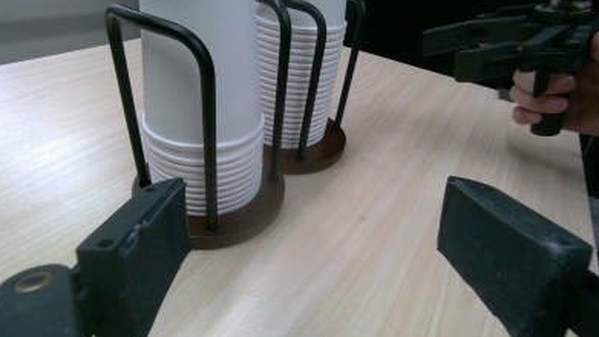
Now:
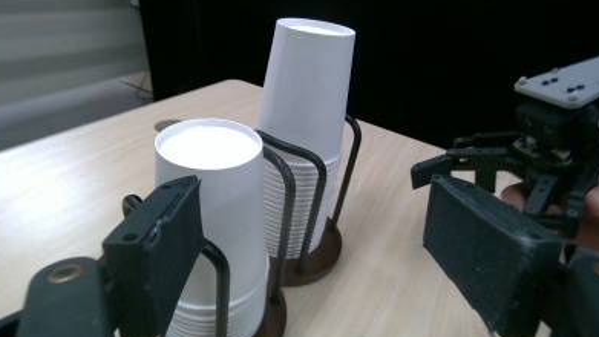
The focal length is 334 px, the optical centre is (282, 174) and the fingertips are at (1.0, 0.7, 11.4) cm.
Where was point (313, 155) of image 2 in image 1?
[314, 9]
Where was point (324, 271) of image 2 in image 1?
[326, 161]
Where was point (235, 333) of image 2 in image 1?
[227, 188]
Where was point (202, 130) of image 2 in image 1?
out of view
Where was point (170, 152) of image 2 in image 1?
out of view
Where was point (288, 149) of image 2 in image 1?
[287, 0]
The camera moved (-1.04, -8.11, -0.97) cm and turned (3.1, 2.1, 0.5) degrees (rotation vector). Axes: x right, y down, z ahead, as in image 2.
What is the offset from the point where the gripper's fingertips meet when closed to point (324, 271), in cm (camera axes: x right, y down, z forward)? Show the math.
In image 1: (326, 161)
Lens distortion: small
Without the rotation = (326, 161) rotated by (-3.1, -2.1, -0.5) degrees = (314, 179)
Shift in y = 179 - 271 = -92 px
Pixels from centre = 179 - 174 = 5 px
Depth = (focal length × move down - pixels from centre × move ahead) / shift = (334 × (-8.11) - 5 × (-0.97)) / (-92) = (-2708.74 - (-4.85)) / (-92) = -2703.89 / (-92) = 29.4 cm
Right of the camera = (x - centre x) × depth / focal length = (324 - 282) × 29.4 / 334 = 3.7 cm
Down from the camera = (y - centre y) × depth / focal length = (271 - 174) × 29.4 / 334 = 8.5 cm
From the fingertips = (right, down, depth) - fingertips = (3.7, 8.5, 29.4) - (1.0, 0.7, 11.4) = (2.7, 7.8, 18.0) cm
Is that point where the fingertips would close? no
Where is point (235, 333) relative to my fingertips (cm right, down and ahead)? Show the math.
In image 1: (227, 188)
Lens distortion: small
Without the rotation = (227, 188) rotated by (-3.1, -2.1, -0.5) degrees = (214, 207)
Shift in y = 207 - 333 = -126 px
Pixels from centre = 207 - 174 = 33 px
Depth = (focal length × move down - pixels from centre × move ahead) / shift = (334 × (-8.11) - 33 × (-0.97)) / (-126) = (-2708.74 - (-32.01)) / (-126) = -2676.73 / (-126) = 21.2 cm
Right of the camera = (x - centre x) × depth / focal length = (235 - 282) × 21.2 / 334 = -3.0 cm
Down from the camera = (y - centre y) × depth / focal length = (333 - 174) × 21.2 / 334 = 10.1 cm
From the fingertips = (right, down, depth) - fingertips = (-3.0, 10.1, 21.2) - (1.0, 0.7, 11.4) = (-4.0, 9.4, 9.8) cm
Is that point where the fingertips would close? no
